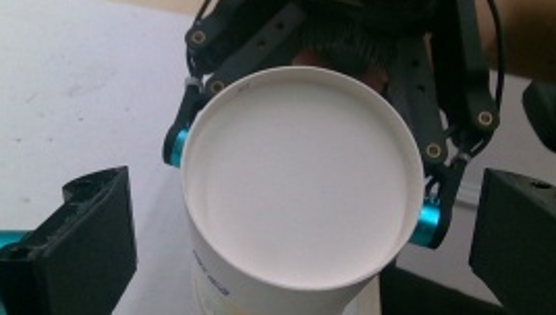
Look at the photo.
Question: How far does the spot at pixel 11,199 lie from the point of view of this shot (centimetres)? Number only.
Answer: 24.9

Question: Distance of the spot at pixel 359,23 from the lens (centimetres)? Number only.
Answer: 17.2

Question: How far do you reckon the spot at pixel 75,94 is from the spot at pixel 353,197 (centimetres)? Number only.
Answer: 28.8

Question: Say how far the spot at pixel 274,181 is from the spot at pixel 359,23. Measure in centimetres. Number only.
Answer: 9.4

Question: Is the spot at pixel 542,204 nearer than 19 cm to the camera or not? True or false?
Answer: true

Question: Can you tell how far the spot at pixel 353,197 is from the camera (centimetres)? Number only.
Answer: 10.5

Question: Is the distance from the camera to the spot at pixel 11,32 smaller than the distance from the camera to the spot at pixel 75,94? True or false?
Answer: false

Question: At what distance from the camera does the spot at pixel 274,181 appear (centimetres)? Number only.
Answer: 10.3

